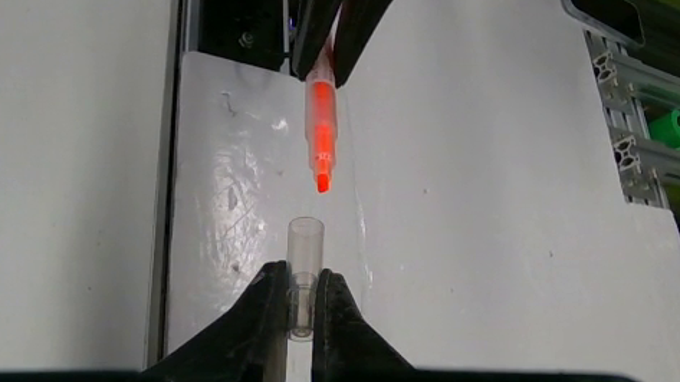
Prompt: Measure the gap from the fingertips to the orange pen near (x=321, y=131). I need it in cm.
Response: 5

